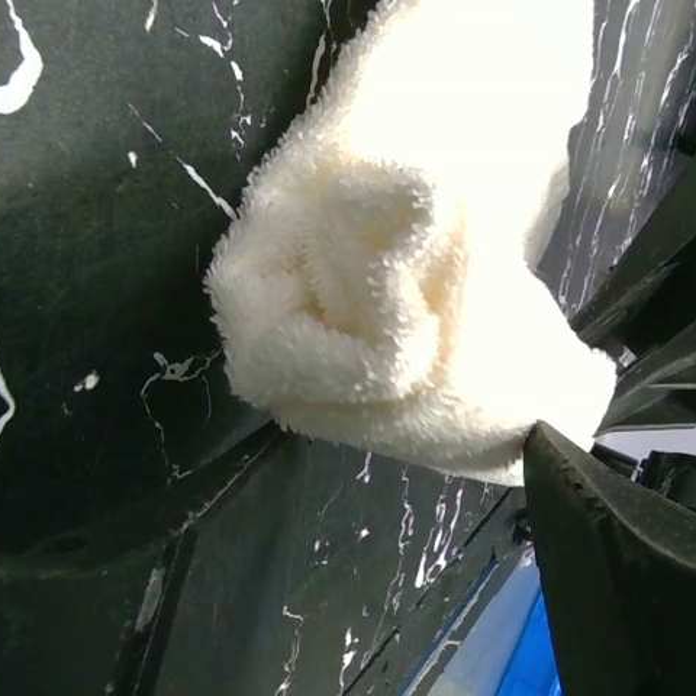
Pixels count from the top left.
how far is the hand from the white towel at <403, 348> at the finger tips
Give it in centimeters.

4.4cm.

